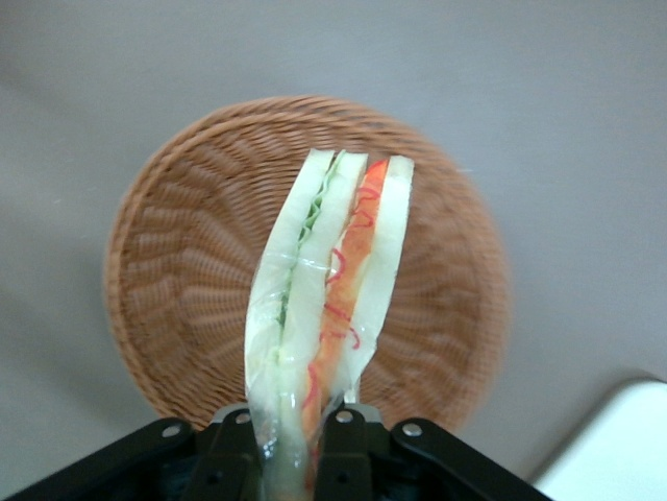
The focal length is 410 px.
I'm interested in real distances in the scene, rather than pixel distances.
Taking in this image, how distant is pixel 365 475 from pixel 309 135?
23.4 cm

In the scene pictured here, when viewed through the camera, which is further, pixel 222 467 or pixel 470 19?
pixel 470 19

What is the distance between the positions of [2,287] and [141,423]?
0.590 feet

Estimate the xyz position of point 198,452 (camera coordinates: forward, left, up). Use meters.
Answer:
(0.108, 0.037, -0.053)

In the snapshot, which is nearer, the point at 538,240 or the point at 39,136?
the point at 538,240

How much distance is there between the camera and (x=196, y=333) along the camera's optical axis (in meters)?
0.349

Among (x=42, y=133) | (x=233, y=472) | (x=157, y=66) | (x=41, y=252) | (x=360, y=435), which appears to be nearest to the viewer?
(x=233, y=472)

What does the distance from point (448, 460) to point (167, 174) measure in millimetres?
258

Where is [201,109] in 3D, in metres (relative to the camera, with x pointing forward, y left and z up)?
(0.321, 0.107, 0.117)

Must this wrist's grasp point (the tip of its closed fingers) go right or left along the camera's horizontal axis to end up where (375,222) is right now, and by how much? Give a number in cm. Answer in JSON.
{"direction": "right", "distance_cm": 2.7}

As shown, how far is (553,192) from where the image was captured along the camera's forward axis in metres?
0.308

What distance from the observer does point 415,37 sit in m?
0.295

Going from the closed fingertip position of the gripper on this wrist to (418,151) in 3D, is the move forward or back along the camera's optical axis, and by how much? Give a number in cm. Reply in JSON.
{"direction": "forward", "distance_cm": 9.0}

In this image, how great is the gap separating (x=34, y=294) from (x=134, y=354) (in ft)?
0.460

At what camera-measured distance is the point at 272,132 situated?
0.913 ft

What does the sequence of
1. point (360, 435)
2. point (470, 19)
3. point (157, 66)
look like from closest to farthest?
1. point (360, 435)
2. point (470, 19)
3. point (157, 66)

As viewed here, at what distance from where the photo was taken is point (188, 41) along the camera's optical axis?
0.311 metres

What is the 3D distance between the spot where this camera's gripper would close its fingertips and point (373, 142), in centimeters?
16.4

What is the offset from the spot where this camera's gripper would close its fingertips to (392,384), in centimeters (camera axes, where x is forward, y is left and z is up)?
(17.5, -5.9, -5.5)

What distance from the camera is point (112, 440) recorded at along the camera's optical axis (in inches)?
15.63

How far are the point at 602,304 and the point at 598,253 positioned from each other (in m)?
0.043

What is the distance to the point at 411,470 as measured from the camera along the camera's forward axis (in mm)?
103

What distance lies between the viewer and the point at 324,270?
5.49 inches

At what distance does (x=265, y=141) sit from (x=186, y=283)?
139 millimetres

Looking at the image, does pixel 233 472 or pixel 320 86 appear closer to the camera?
pixel 233 472

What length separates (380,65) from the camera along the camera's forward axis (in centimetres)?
30.1

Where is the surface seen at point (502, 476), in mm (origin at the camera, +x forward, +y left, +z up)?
(91, -38, -50)
